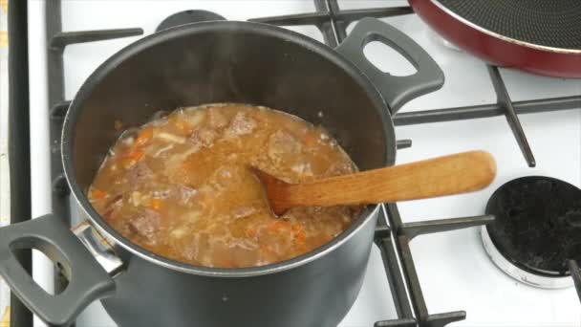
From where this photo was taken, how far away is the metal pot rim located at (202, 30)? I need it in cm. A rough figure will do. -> 80cm
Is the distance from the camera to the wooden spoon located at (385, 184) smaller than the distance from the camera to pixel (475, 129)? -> yes
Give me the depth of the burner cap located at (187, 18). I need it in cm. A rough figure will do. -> 92cm
